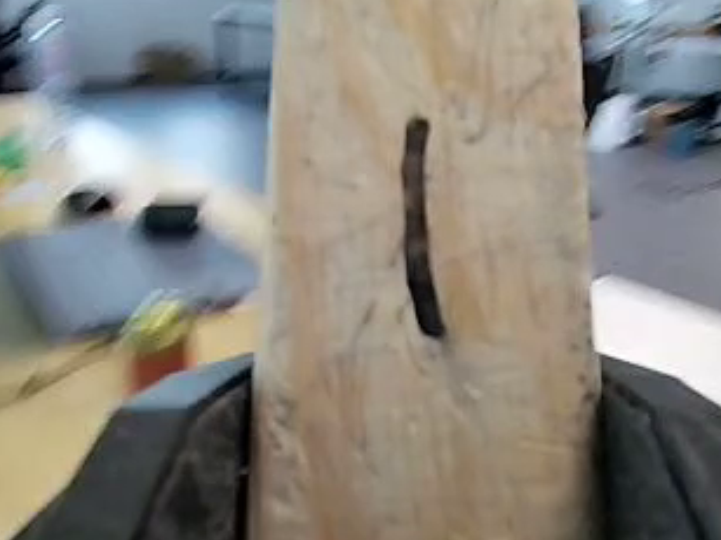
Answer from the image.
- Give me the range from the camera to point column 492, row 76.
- 85 mm
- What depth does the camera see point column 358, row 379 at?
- 79 mm
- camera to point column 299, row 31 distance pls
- 86 mm
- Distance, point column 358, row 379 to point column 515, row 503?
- 22 mm
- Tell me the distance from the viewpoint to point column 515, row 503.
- 76 mm
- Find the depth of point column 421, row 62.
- 85 mm
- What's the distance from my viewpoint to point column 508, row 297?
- 79 mm
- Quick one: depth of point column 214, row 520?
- 73 mm
